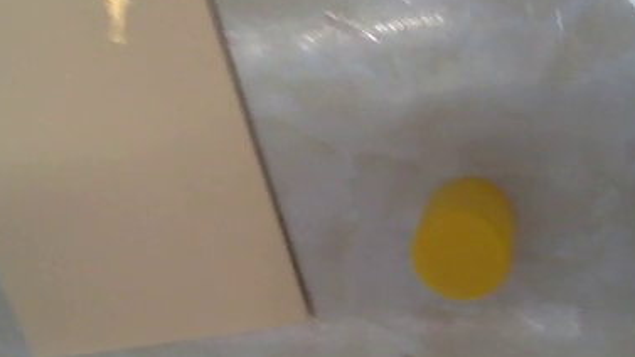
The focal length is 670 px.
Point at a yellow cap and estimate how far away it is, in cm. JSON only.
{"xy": [465, 238], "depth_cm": 16.1}
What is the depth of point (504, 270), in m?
0.161
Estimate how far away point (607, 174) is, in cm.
17.2
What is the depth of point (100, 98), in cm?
19.8
